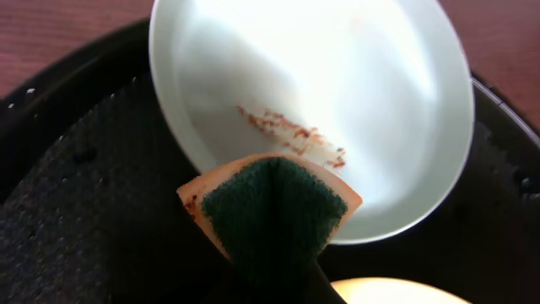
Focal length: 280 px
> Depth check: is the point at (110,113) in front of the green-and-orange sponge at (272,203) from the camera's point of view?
no
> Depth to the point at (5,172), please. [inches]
4.1 in
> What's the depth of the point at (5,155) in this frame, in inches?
4.1 in
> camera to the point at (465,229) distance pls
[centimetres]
17.0 cm
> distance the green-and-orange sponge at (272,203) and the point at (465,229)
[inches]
6.3 in
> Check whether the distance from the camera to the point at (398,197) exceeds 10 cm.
yes
